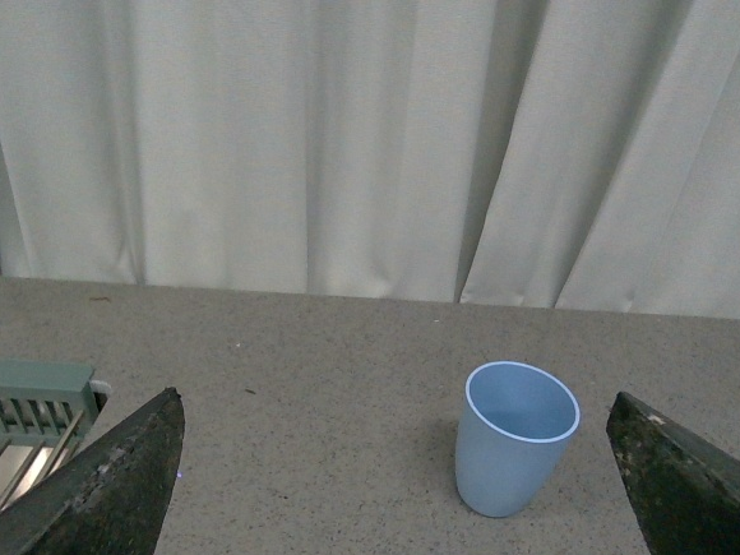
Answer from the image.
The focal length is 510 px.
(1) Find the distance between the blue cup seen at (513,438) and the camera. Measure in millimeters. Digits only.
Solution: 327
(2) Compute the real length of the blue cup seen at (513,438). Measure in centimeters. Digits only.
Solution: 11.8
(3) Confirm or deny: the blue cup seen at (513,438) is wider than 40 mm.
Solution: yep
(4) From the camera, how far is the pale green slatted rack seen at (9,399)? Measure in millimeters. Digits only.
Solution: 474
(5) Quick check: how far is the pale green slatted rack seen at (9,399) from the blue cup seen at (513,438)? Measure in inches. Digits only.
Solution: 17.7
